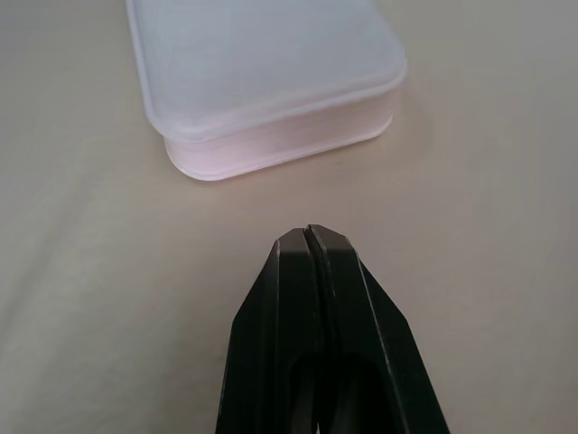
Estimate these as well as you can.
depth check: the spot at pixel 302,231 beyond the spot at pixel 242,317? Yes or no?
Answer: yes
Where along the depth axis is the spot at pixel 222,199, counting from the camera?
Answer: 0.130 m or so.
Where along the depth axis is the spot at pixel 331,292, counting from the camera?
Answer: The camera is 0.063 m from the spot at pixel 331,292.
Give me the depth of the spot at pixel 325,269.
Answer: 0.068 m or so.
